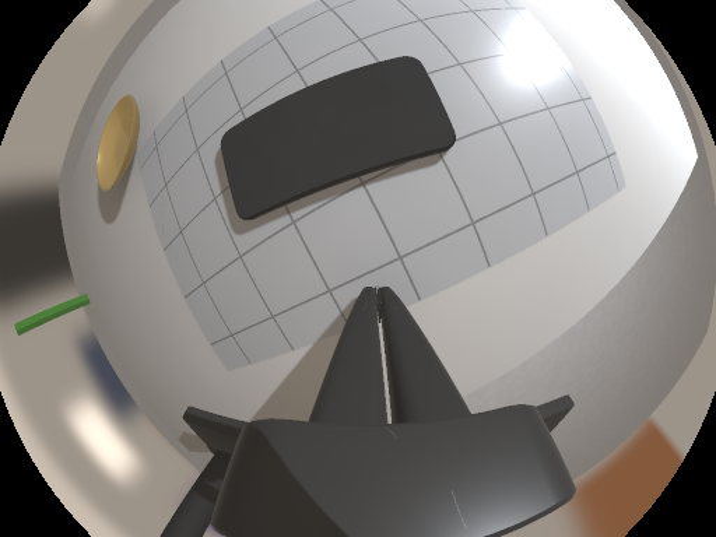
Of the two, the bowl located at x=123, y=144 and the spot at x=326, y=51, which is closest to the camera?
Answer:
The spot at x=326, y=51
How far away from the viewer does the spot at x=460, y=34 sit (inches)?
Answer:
3.9 in
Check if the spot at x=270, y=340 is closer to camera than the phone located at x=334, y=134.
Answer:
Nope
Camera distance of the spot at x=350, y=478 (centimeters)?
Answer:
2.9 cm
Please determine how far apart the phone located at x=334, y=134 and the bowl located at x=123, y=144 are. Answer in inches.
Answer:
11.0 in
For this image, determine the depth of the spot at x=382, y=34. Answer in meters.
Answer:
0.107 m
